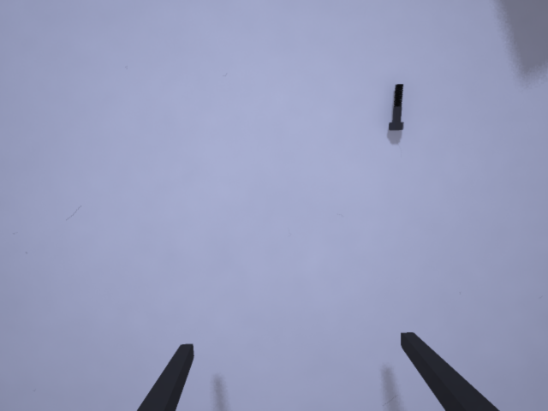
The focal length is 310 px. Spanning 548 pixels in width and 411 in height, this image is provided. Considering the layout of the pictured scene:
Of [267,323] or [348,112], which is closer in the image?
[348,112]

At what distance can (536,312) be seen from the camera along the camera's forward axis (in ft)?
0.57

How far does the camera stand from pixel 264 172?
15.5 cm

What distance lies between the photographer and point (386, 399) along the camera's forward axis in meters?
0.18

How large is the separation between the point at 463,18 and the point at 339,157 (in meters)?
0.08

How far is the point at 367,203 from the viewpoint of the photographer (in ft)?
0.52

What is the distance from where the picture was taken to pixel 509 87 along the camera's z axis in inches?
5.86

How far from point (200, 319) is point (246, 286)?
3.2 cm

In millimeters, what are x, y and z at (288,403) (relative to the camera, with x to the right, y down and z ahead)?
(9, 117, 184)

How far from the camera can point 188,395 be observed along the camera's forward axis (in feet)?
0.59

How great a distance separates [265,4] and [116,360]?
201 millimetres

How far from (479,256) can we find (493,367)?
71mm

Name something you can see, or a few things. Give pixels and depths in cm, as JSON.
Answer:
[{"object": "bolt", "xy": [397, 109], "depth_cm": 14.5}]

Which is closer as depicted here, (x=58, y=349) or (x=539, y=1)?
(x=539, y=1)

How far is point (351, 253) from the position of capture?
0.541 ft

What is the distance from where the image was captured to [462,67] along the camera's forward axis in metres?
0.15

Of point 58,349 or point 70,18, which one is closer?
point 70,18

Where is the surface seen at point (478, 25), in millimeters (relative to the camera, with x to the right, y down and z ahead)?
(94, -83, 143)
